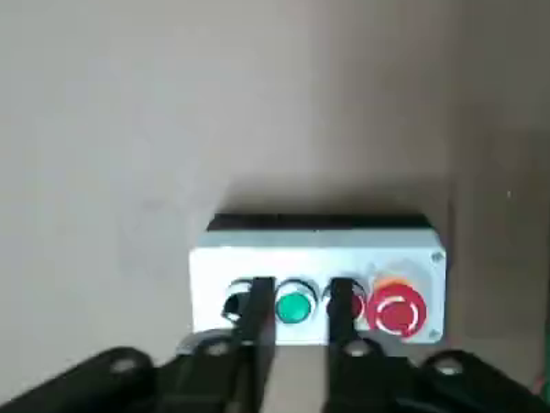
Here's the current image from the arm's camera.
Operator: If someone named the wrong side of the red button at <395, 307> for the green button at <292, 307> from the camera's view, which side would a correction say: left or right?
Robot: Left
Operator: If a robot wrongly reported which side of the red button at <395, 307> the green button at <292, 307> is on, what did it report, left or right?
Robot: Right
